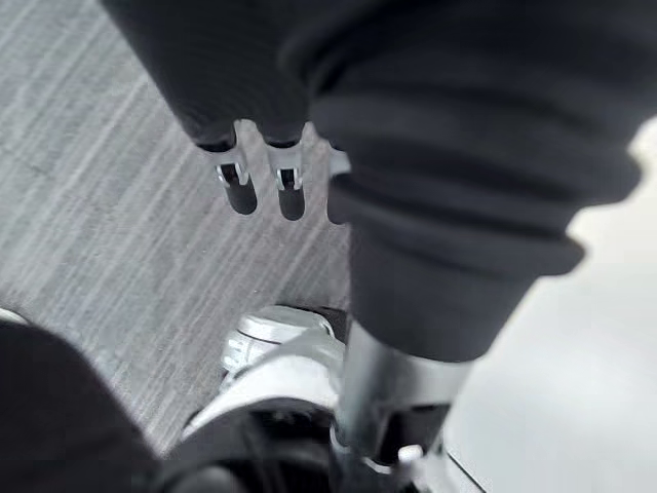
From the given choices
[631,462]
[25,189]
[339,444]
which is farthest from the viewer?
[25,189]

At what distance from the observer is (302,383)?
0.173 metres

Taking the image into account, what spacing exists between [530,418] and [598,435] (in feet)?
0.193

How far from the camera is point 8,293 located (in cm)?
61.4

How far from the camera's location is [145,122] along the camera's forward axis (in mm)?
663

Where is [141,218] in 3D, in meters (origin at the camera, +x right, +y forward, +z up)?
(-0.416, 0.650, 0.076)

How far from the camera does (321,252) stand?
68.5cm

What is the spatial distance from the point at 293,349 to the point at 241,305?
0.469 meters

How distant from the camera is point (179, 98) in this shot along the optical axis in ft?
0.273

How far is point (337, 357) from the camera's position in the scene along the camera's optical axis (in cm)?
21.6

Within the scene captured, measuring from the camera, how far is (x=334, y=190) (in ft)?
0.226

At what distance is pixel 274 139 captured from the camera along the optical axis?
120 millimetres

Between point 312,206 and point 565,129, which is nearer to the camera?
point 565,129

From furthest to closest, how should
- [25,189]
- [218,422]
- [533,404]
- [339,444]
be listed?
[25,189] > [533,404] > [218,422] > [339,444]

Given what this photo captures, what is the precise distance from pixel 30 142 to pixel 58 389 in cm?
80.3

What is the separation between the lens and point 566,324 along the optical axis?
0.305m

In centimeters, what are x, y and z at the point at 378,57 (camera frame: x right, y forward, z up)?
(0.7, 5.4, 3.4)

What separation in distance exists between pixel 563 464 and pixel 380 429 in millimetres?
251

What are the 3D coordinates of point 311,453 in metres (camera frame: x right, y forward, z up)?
(-0.011, 0.121, -0.078)

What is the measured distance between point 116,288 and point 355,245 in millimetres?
734

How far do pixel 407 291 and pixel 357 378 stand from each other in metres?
0.032

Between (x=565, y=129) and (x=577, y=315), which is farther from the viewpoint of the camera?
(x=577, y=315)

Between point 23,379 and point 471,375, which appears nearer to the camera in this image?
point 23,379
